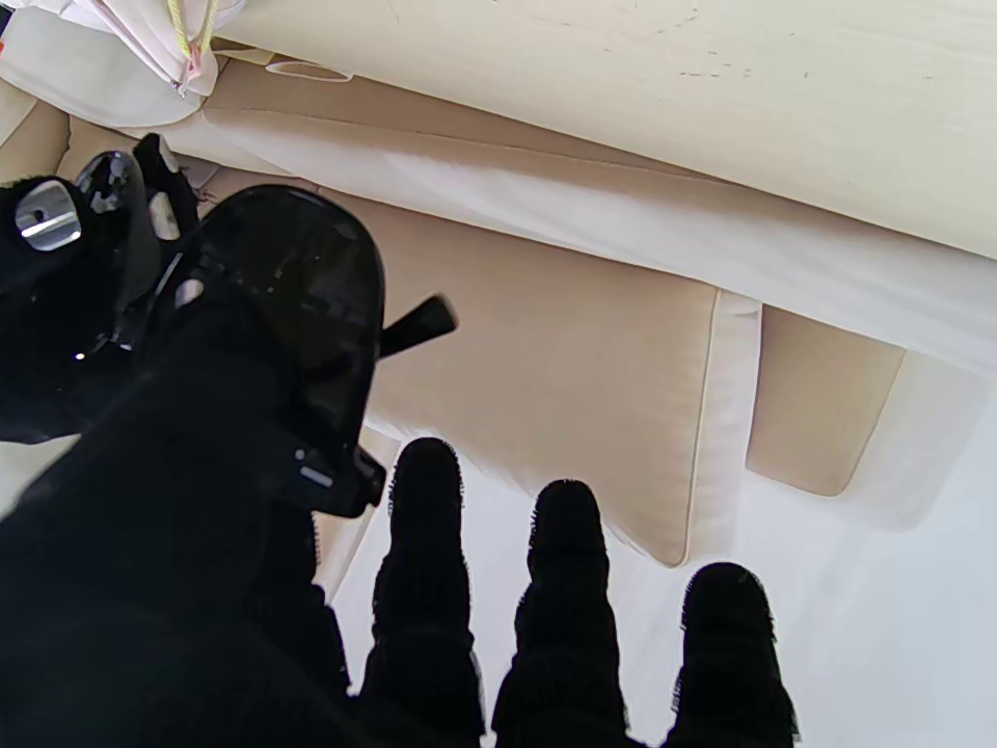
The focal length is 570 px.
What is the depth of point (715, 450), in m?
0.431
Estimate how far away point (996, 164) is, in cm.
27.3
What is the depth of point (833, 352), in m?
0.406
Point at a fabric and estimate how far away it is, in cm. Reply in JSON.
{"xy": [583, 385], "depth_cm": 47.3}
